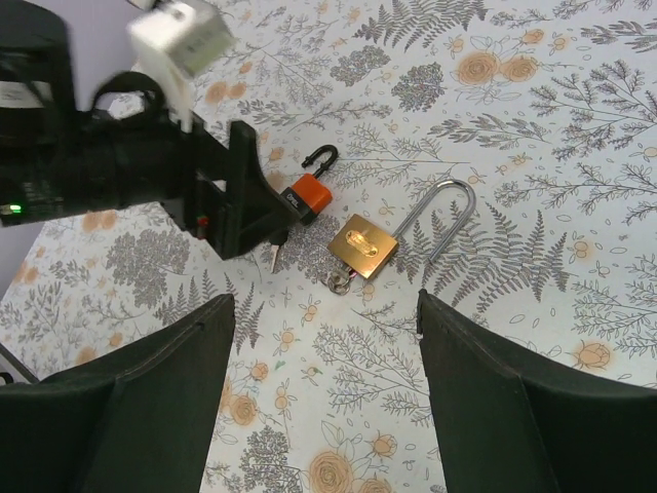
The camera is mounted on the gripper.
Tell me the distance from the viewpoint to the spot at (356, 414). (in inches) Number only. 13.6
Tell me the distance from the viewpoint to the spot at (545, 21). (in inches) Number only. 15.5
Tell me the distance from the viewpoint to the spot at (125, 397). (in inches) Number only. 2.8
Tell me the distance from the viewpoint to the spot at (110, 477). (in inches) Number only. 2.7
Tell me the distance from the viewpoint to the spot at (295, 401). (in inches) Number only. 14.7
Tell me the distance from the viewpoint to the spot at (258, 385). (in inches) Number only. 15.5
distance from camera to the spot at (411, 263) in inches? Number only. 14.5
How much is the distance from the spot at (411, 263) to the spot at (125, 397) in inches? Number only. 12.6
